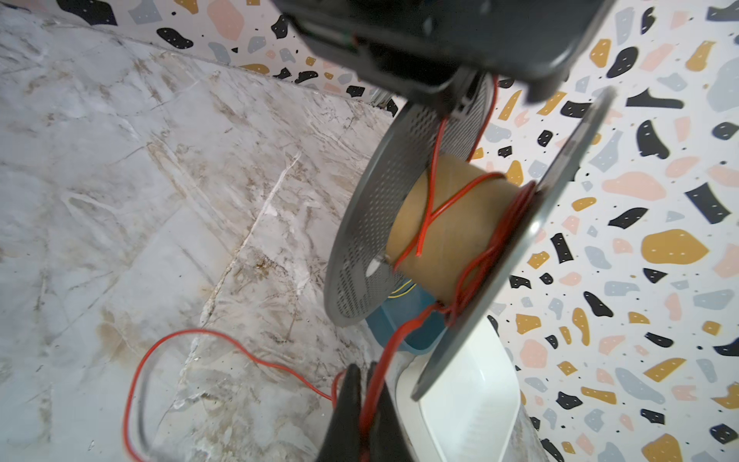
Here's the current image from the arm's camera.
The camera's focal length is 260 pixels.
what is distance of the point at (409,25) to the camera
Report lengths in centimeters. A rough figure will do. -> Around 7 centimeters
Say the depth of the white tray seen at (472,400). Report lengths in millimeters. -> Around 467 millimeters
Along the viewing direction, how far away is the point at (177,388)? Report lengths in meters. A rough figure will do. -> Around 0.24 meters
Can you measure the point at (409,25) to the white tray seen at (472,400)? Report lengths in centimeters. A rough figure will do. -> Around 56 centimeters
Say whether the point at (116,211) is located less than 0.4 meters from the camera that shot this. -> Yes
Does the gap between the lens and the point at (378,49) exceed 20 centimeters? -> No
